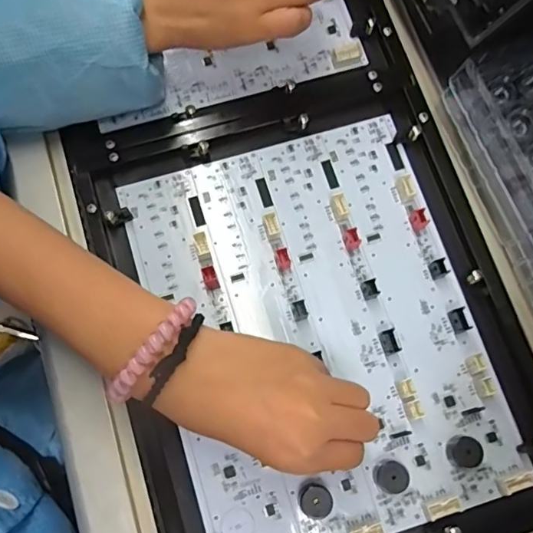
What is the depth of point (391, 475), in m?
0.325
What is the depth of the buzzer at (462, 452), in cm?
33.6
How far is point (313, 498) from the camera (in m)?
0.324
